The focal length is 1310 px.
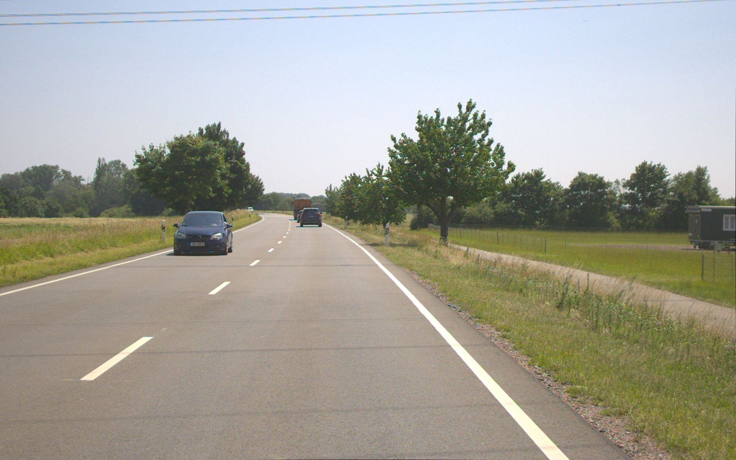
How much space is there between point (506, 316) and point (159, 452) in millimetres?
10988

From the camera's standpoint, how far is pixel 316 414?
390 inches

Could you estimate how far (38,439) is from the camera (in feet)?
28.7

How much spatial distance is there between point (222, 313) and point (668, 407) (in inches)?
379

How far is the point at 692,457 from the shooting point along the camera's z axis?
27.4 feet

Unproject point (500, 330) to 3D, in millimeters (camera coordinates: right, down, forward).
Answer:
(1730, 1348, 16907)

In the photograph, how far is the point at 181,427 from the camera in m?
9.13

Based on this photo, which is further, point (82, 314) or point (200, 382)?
point (82, 314)

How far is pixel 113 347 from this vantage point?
47.2 ft

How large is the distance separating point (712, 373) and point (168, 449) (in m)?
7.05

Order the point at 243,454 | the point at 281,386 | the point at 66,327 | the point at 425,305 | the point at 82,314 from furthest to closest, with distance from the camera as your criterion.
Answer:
the point at 425,305 > the point at 82,314 > the point at 66,327 > the point at 281,386 > the point at 243,454

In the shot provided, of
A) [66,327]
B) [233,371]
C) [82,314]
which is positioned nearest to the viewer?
[233,371]

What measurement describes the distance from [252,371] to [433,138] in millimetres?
45463

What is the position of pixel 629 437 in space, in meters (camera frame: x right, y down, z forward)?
(1.81, 1.45, 9.00)

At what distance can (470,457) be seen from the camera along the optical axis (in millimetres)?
8117

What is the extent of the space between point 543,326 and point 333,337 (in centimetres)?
364

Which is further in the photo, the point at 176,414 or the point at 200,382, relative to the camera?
the point at 200,382

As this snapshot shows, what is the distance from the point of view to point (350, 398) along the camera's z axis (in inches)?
415

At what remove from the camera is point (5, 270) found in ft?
89.9

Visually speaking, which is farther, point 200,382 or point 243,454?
point 200,382

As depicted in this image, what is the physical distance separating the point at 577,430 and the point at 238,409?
8.40 feet

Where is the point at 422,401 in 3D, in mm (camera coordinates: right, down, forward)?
(453, 1398, 10502)

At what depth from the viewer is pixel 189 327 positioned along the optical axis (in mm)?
16761
